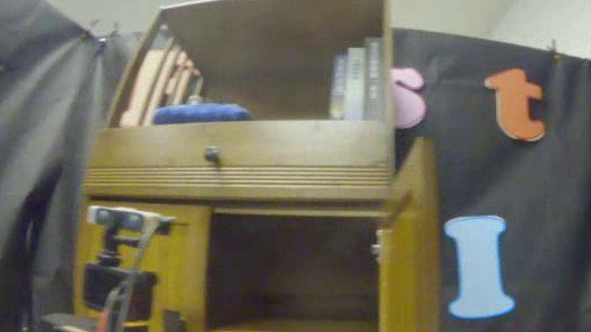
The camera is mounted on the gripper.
Range to the point at (550, 173)? Maybe 86.3 cm.
Checking: how far is the point at (209, 307) from the point at (241, 86)? Roughly 79.8 cm.
What is the depth value of the point at (543, 142)? Roughly 92.1 cm.
Depth to the point at (260, 215), please. Estimated at 56.2 cm.
